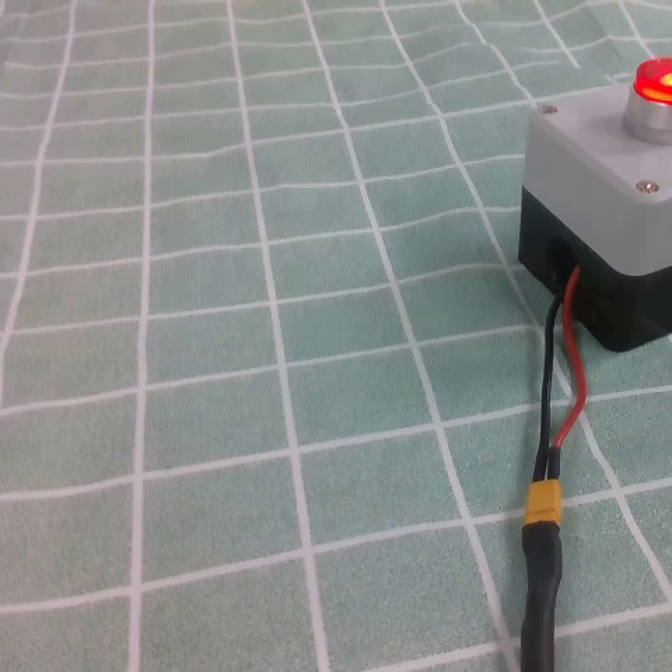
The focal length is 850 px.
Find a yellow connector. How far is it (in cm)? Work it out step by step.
Position in the image: (546, 493)
Edge pixels: (527, 501), (562, 501)
Span in the image = 562 - 527 = 35 px
Physical span ≈ 1.0 cm
Depth = focal length * physical span / span in the image = 850 * 1.0 / 35 = 24.3 cm
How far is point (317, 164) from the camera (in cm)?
40.8
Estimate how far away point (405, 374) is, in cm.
30.3
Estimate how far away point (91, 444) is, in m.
0.28
